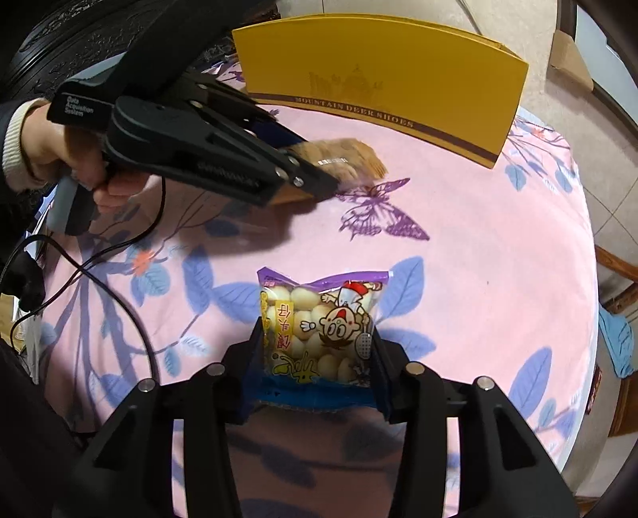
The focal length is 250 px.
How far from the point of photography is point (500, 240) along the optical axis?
0.480 feet

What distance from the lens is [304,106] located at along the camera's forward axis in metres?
0.257

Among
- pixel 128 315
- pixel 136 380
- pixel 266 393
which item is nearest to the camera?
pixel 266 393

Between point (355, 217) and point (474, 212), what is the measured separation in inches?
3.85

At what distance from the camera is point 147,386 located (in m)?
0.062

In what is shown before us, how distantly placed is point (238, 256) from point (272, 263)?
2.6cm

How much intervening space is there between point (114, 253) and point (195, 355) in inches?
5.88

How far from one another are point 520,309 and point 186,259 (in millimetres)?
239

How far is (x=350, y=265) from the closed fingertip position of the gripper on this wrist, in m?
0.044

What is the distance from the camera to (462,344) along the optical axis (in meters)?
0.117

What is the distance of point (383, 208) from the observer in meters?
0.170

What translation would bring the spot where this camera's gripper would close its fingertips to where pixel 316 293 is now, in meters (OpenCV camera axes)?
(-0.001, -0.022, -0.021)

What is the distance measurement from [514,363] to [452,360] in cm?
4.8

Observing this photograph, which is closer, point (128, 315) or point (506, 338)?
point (506, 338)

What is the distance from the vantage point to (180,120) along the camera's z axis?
7.2 centimetres

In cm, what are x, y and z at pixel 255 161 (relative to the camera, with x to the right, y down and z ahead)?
(-2.5, -4.1, 9.3)

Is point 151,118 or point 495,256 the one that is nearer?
point 151,118

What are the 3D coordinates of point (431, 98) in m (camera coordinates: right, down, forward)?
(0.103, -0.146, 0.167)

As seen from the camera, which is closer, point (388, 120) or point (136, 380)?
point (136, 380)

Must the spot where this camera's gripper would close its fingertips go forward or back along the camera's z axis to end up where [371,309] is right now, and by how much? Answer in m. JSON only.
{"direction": "back", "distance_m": 0.024}

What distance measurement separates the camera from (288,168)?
115 mm

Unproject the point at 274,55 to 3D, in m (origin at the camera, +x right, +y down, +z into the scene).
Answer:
(-0.048, -0.236, 0.205)

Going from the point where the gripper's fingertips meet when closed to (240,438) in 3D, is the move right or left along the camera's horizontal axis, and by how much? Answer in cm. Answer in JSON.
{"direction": "left", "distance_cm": 4.3}

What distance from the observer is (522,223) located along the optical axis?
151 millimetres

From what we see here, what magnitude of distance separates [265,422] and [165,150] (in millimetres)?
135

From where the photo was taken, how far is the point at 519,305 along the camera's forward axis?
4.76 inches

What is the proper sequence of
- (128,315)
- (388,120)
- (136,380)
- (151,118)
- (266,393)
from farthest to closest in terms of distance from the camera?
(388,120) > (128,315) > (136,380) > (266,393) > (151,118)
